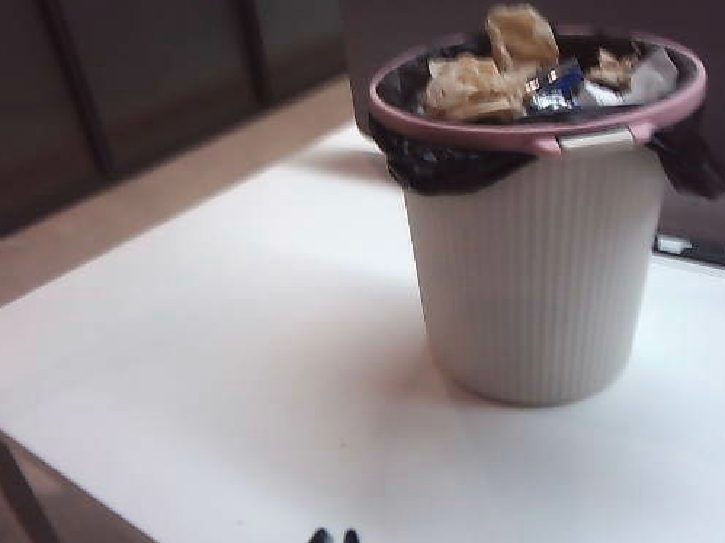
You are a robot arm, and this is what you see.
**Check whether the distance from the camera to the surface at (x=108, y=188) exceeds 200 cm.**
Yes.

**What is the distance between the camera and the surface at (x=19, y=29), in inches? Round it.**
The surface at (x=19, y=29) sits about 108 in away.

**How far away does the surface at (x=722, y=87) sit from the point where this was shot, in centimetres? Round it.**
Its depth is about 73 cm.

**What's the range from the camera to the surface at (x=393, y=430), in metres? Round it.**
About 0.55 m.

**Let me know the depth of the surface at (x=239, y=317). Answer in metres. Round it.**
Maybe 0.74 m.

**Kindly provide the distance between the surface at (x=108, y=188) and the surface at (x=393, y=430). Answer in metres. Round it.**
Estimated: 2.93 m.

